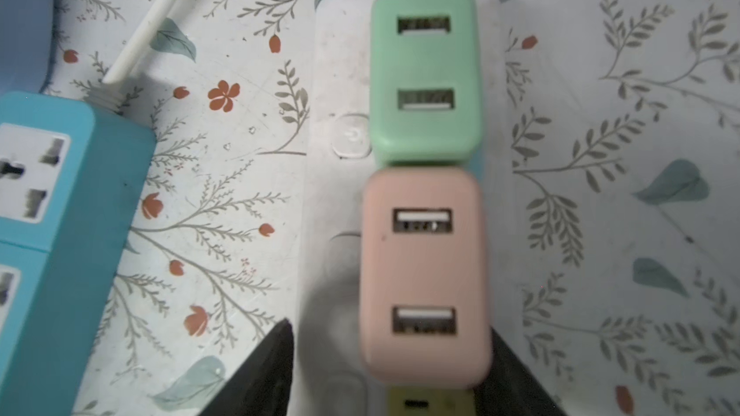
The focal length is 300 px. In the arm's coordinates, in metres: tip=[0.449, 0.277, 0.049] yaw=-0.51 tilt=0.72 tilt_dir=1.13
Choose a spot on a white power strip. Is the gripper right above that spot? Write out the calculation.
White power strip: pixel (338, 401)
Going straight down, the gripper lands at: (380, 337)
Gap right in the image ≈ -0.013 m
Gap up in the image ≈ -0.020 m
Image right, in the arm's axes = (cos(yaw), sin(yaw)) = (cos(-0.51), sin(-0.51)) = (0.873, -0.488)
Image up, in the arm's axes = (-sin(yaw), cos(yaw)) = (0.488, 0.873)
Move = gap right · image right + gap up · image up = -0.013 · (0.873, -0.488) + (-0.020) · (0.488, 0.873) = (-0.021, -0.011) m
Target = tip + move = (0.449, 0.277) + (-0.021, -0.011) = (0.428, 0.266) m
Length of the move = √((-0.021)² + (-0.011)²) = 0.024 m
Lined up (within 0.02 m)? 0.024 ≥ 0.02, so no
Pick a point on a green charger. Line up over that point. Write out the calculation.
Green charger: pixel (426, 113)
Going straight down, the gripper lands at: (380, 337)
Gap right in the image ≈ 0.013 m
Gap up in the image ≈ 0.052 m
Image right, in the arm's axes = (cos(yaw), sin(yaw)) = (cos(-0.51), sin(-0.51)) = (0.873, -0.488)
Image up, in the arm's axes = (-sin(yaw), cos(yaw)) = (0.488, 0.873)
Move = gap right · image right + gap up · image up = 0.013 · (0.873, -0.488) + 0.052 · (0.488, 0.873) = (0.037, 0.039) m
Target = tip + move = (0.449, 0.277) + (0.037, 0.039) = (0.486, 0.316) m
Length of the move = √(0.037² + 0.039²) = 0.054 m
Lined up to begin with (within 0.02 m)? 0.054 ≥ 0.02, so no
